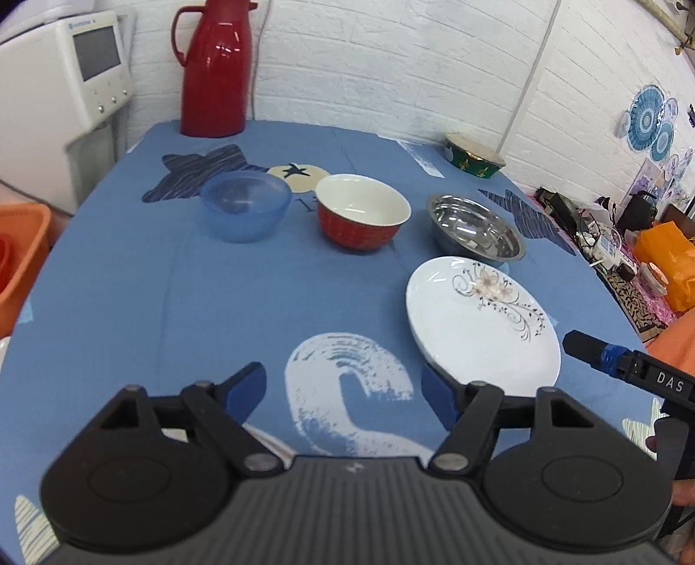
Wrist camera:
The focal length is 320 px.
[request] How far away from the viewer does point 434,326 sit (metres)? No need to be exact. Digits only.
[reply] 0.31
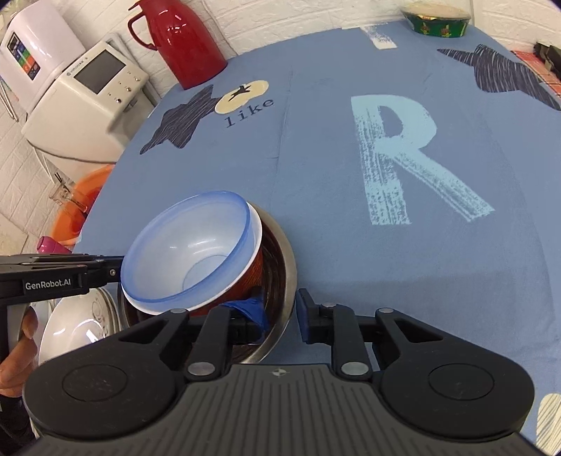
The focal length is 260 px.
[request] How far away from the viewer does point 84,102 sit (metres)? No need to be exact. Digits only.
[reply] 0.48
